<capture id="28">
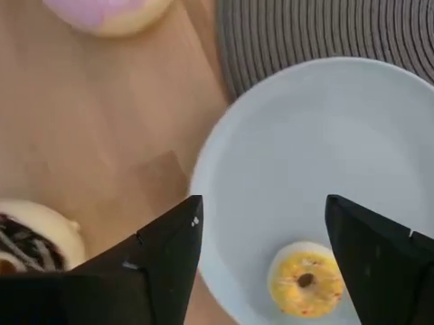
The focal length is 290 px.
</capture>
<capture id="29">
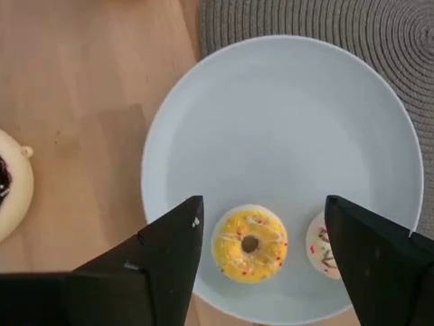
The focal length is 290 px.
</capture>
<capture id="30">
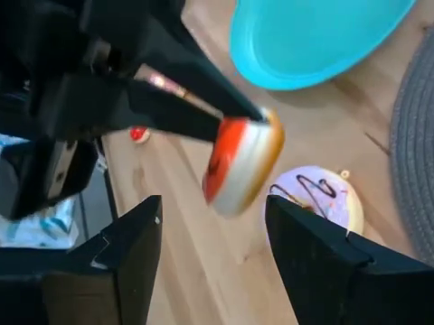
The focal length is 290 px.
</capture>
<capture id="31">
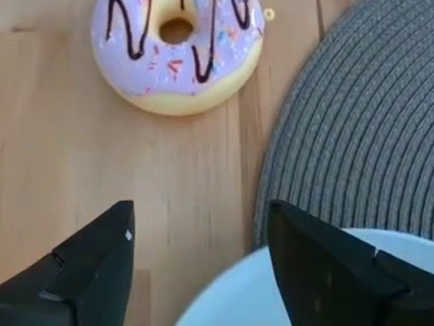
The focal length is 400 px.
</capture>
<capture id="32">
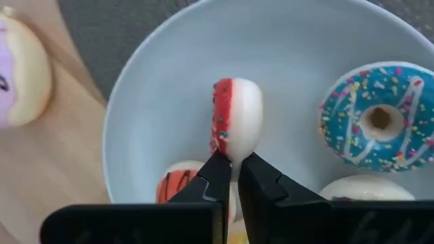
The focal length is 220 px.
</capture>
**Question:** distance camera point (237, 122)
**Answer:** Roughly 9.4 cm from the viewpoint.

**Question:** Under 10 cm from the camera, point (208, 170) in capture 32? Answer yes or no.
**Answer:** Yes.

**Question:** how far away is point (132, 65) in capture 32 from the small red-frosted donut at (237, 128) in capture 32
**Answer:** About 7.2 cm, straight-line.

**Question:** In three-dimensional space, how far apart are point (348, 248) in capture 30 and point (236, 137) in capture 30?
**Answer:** Roughly 5.2 cm.

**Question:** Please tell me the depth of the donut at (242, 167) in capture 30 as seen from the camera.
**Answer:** Roughly 10.6 cm.

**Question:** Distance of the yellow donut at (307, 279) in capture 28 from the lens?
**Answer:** Its depth is about 19.0 cm.

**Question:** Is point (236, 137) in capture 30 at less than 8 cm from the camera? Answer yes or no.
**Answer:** No.

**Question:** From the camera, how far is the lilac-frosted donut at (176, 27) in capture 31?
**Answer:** The camera is 20.4 cm from the lilac-frosted donut at (176, 27) in capture 31.

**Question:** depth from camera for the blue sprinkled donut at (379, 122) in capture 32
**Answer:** About 10.4 cm.

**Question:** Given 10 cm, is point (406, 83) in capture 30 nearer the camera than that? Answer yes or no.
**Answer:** No.

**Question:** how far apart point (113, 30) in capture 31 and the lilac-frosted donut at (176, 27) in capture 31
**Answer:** It's about 3.7 cm.

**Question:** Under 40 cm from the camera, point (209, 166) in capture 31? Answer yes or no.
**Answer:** Yes.

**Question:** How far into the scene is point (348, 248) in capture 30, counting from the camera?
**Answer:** 7.1 cm or so.

